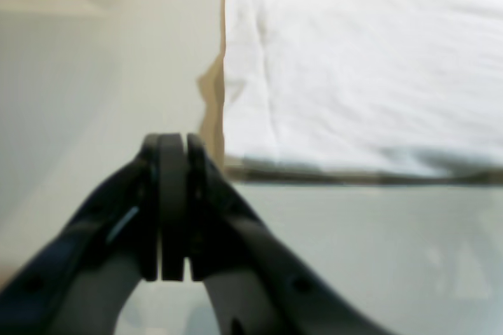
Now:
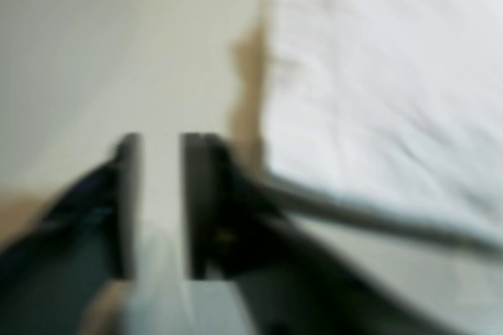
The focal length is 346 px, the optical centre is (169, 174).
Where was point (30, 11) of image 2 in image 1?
[38, 79]
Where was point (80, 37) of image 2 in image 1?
[80, 92]
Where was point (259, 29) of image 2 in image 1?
[220, 64]
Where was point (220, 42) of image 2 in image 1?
[187, 78]
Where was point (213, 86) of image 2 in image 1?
[185, 108]
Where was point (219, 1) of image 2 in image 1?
[183, 49]
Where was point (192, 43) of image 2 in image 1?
[166, 82]
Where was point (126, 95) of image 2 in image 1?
[121, 126]
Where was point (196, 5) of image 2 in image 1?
[165, 55]
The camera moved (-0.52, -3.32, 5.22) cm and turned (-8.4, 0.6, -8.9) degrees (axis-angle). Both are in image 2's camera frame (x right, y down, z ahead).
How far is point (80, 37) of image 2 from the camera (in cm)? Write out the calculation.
Match in image 1: (80, 92)
Lens distortion: small
Without the rotation = (80, 92) rotated by (8.4, -0.6, 8.9) degrees = (90, 22)
Shift in y = 22 - 37 = -15 px
Pixels from centre = 22 - 174 = -152 px
Depth = (focal length * move down - pixels from centre * move ahead) / shift = (346 * (-3.32) - (-152) * 5.22) / (-15) = (-1148.72 - (-793.44)) / (-15) = -355.28 / (-15) = 23.7 cm
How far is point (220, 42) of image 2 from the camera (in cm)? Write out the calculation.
Match in image 1: (187, 78)
Lens distortion: small
Without the rotation = (187, 78) rotated by (8.4, -0.6, 8.9) degrees = (204, 25)
Shift in y = 25 - 42 = -17 px
Pixels from centre = 25 - 174 = -149 px
Depth = (focal length * move down - pixels from centre * move ahead) / shift = (346 * (-3.32) - (-149) * 5.22) / (-17) = (-1148.72 - (-777.78)) / (-17) = -370.94 / (-17) = 21.8 cm
